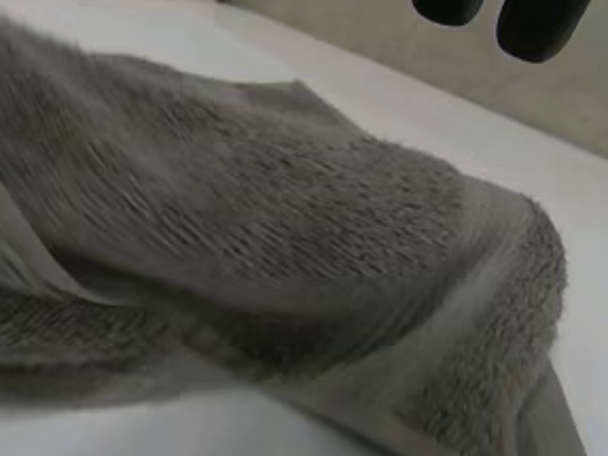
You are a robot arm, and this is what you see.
Operator: How far into the scene is the spot at x=424, y=442, counting from the camera? Measure in centimeters. Number only.
Robot: 24.5
Operator: How far into the scene is the spot at x=282, y=49, counting from the camera? Measure in centimeters. Number only.
Robot: 76.6
Operator: How far into the scene is the spot at x=539, y=117, counting from the camera? Measure in centimeters. Number only.
Robot: 71.2
Operator: How far into the scene is the spot at x=278, y=406, counting from the camera? Measure in centimeters. Number only.
Robot: 25.0
Operator: How far into the scene is the spot at x=543, y=132, counting from the camera? Measure in centimeters. Number only.
Robot: 70.9
Operator: How far into the scene is the spot at x=598, y=147, counting from the camera? Measure in centimeters. Number only.
Robot: 68.1
